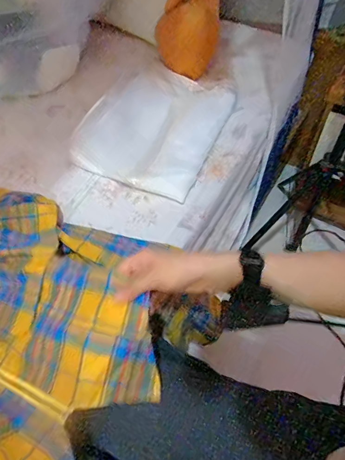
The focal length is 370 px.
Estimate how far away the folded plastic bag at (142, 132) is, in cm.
76.5
